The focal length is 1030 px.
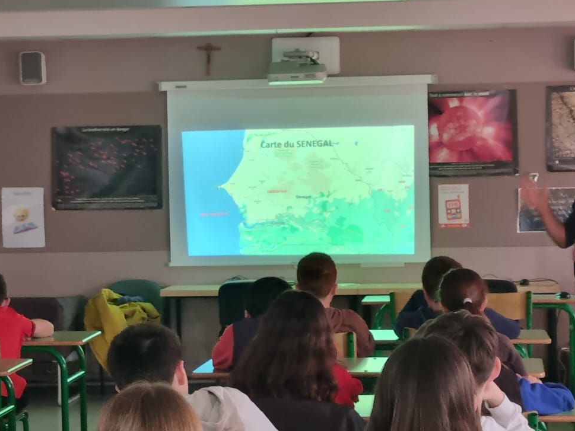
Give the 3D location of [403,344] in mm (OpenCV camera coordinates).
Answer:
(219, 245, 1963)

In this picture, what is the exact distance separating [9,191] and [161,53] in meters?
1.64

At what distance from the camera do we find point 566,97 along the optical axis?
7.83 meters

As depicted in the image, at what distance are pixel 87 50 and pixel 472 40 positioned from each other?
2970 millimetres

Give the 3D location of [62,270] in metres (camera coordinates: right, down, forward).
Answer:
(-1.79, 0.44, 8.16)

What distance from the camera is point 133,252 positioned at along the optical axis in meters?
8.13

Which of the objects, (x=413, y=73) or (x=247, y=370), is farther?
(x=413, y=73)

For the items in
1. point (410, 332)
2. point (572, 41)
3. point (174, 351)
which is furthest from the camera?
point (572, 41)

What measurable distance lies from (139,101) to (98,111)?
34 centimetres

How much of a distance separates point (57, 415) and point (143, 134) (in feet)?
7.69

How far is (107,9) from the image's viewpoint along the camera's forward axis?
7094 mm

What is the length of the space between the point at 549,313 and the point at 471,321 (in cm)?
513

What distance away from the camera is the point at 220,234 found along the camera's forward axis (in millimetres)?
8029

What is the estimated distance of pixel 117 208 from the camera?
812 centimetres

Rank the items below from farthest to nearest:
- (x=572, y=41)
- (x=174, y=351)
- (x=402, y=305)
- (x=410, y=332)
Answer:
1. (x=572, y=41)
2. (x=402, y=305)
3. (x=410, y=332)
4. (x=174, y=351)

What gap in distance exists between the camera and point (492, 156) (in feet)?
25.9

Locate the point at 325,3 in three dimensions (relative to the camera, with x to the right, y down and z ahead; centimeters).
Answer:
(26, -145, 715)

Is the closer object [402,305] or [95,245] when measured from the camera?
[402,305]

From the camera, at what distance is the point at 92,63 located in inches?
318

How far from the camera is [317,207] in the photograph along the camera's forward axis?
26.1 feet

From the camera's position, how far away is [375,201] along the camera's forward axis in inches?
311

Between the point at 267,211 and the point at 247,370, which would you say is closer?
the point at 247,370

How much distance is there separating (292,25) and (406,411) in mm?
5496
